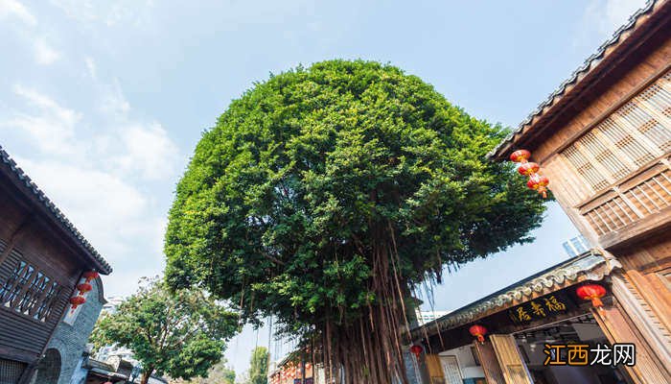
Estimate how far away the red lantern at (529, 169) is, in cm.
457.0
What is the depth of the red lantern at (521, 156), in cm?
472.7
